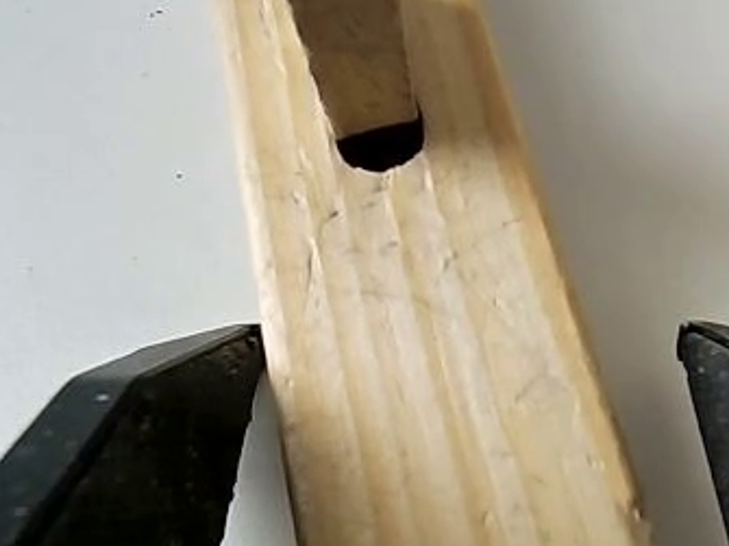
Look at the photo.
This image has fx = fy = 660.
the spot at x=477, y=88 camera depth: 9.3 cm
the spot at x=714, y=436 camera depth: 8.4 cm
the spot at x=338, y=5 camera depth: 6.6 cm
